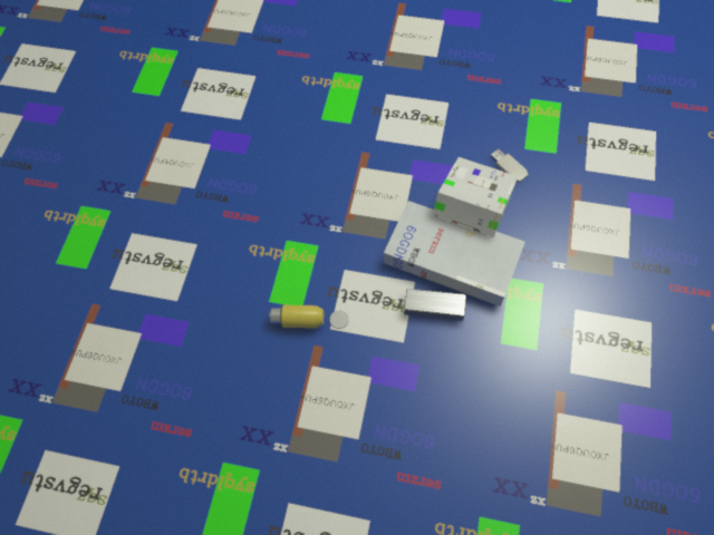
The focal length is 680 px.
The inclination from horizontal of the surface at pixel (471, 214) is 67 deg.
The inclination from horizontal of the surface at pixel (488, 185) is 23 deg.
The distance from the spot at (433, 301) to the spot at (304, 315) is 12.9cm.
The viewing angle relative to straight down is 26 deg.
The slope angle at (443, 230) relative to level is 0 deg.
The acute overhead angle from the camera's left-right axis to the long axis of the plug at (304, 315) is 2 deg.
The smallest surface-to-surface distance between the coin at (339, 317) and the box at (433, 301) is 5.6cm.
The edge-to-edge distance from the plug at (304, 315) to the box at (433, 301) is 8.0cm.
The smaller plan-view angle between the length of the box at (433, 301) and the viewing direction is 78 deg.
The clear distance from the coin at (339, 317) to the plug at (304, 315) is 0.6cm.
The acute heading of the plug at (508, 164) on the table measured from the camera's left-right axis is 51 deg.
